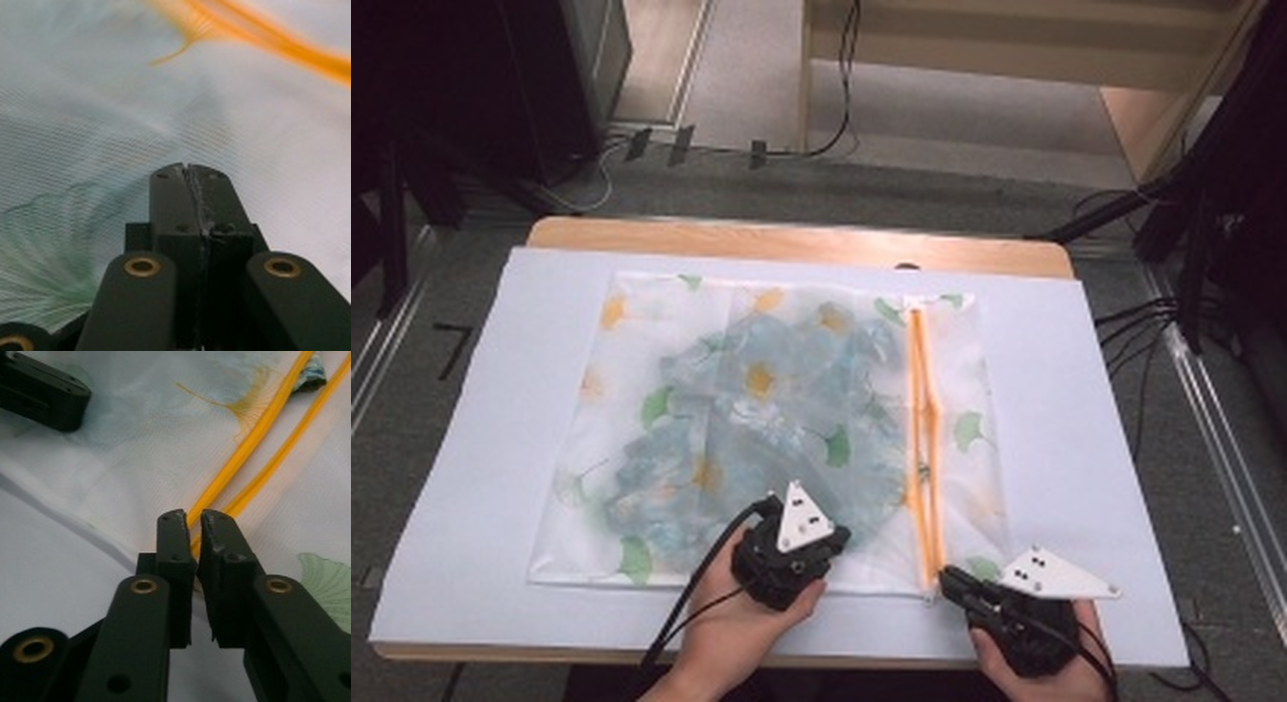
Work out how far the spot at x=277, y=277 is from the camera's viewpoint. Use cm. 7.0 cm
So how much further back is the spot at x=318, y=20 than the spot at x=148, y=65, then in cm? 3.5 cm
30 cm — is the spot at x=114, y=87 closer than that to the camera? Yes
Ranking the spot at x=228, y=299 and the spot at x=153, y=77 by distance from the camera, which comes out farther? The spot at x=153, y=77
